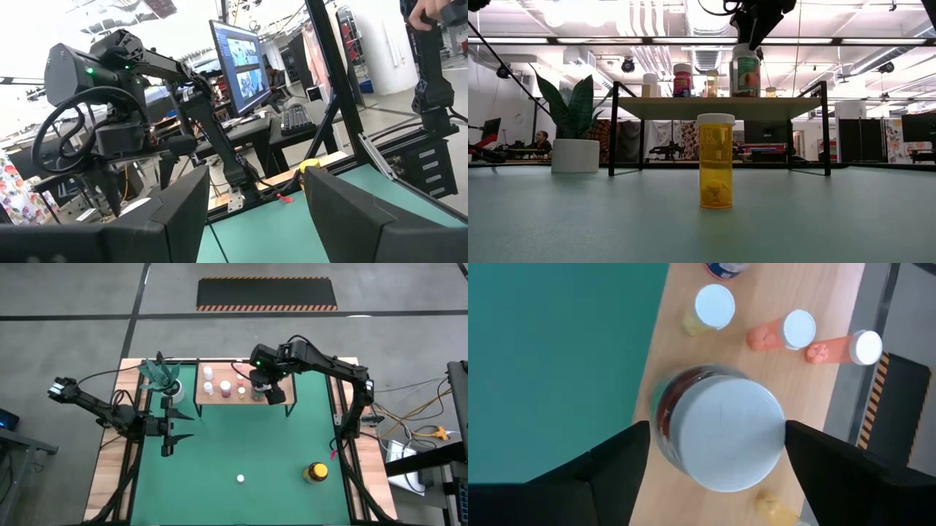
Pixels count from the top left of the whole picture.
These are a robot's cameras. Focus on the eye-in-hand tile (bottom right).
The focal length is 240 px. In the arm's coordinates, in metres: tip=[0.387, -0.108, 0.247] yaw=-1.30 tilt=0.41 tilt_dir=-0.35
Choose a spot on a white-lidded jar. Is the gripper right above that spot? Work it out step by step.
White-lidded jar: pixel (720, 432)
Where the gripper would land: (723, 433)
Offset right in the picture ≈ -0.007 m
Offset up in the picture ≈ 0.004 m
Picture right, in the arm's axes = (cos(yaw), sin(yaw)) = (cos(-1.30), sin(-1.30)) = (0.267, -0.964)
Picture up, in the arm's axes = (-sin(yaw), cos(yaw)) = (0.964, 0.267)
Move = offset right × picture right + offset up × picture up = -0.007 × (0.267, -0.964) + 0.004 × (0.964, 0.267) = (0.002, 0.008) m
Target = tip + move = (0.387, -0.108) + (0.002, 0.008) = (0.389, -0.100) m
Length of the move = √(0.002² + 0.008²) = 0.008 m
Lined up (within 0.02 m)? 0.008 < 0.02, so yes
